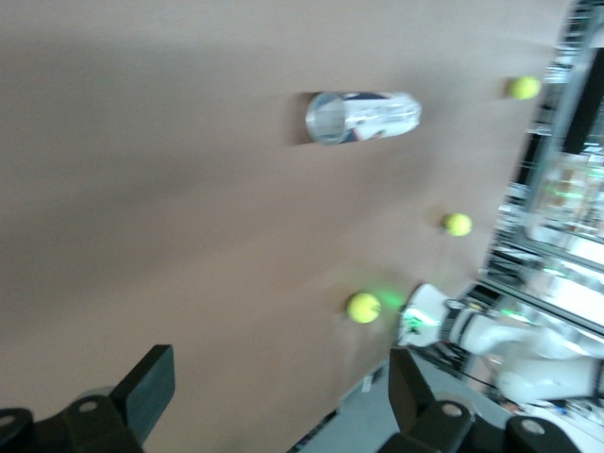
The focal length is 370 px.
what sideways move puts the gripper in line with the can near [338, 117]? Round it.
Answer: Approximately 6 cm to the right.
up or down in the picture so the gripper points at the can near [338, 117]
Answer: In the picture, up.
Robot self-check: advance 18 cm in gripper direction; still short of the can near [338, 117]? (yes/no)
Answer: yes
